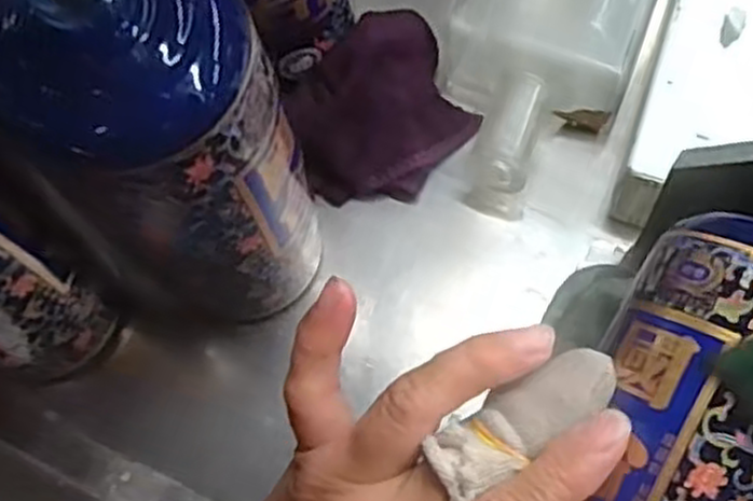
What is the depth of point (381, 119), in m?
0.377
